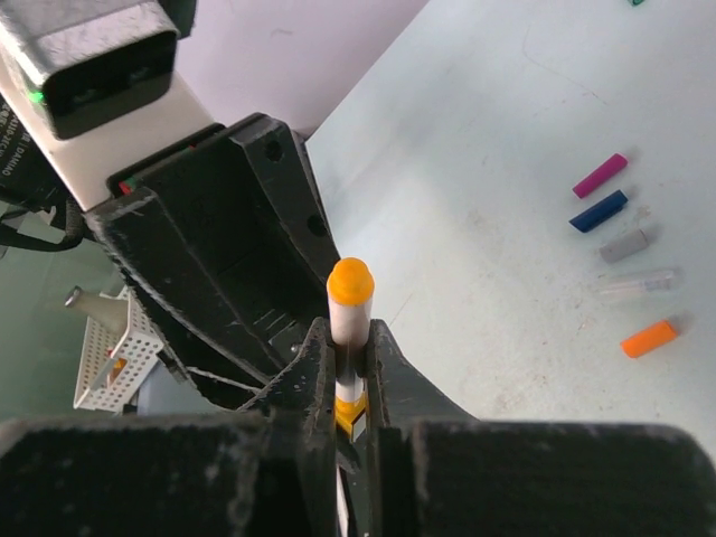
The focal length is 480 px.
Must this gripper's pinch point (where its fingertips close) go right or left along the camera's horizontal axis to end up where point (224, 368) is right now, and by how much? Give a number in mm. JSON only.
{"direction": "left", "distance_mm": 53}

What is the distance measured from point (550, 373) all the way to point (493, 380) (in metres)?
0.046

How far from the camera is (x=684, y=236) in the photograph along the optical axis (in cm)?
31.5

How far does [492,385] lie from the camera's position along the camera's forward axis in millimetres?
374

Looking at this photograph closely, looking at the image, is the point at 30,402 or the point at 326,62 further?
the point at 30,402

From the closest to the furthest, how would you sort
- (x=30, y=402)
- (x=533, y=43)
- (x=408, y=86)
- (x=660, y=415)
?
(x=660, y=415)
(x=533, y=43)
(x=408, y=86)
(x=30, y=402)

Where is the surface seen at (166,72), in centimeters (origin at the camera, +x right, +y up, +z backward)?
(-6.3, 6.4, -15.7)

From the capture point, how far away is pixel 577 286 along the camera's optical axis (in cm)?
35.5

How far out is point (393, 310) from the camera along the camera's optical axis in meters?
0.491

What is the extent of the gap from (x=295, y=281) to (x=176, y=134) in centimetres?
7.0

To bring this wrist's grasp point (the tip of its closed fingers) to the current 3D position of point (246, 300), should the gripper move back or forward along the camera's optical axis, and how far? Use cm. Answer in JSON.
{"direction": "forward", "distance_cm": 3.0}

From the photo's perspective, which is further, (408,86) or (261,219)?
(408,86)

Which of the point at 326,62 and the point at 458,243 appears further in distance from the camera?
the point at 326,62

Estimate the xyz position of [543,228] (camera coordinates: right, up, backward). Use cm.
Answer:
(15.2, 3.3, -39.7)

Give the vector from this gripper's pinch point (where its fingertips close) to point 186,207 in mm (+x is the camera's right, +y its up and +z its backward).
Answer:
(-60, 40, -24)

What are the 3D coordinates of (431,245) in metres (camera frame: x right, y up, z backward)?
(0.074, 0.023, -0.487)

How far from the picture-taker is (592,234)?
36.4 centimetres

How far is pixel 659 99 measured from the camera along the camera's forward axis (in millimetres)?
366

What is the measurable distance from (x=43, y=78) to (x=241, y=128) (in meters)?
0.069

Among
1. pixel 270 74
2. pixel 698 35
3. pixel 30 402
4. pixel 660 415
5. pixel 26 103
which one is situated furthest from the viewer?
pixel 30 402

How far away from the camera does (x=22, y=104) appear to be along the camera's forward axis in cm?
14.8

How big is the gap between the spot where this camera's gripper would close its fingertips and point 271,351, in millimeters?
41

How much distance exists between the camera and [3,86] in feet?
0.480

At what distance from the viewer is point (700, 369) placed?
0.279 metres

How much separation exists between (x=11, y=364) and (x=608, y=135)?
5.485 feet

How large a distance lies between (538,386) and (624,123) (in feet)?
0.717

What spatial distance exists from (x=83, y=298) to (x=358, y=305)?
2.954 ft
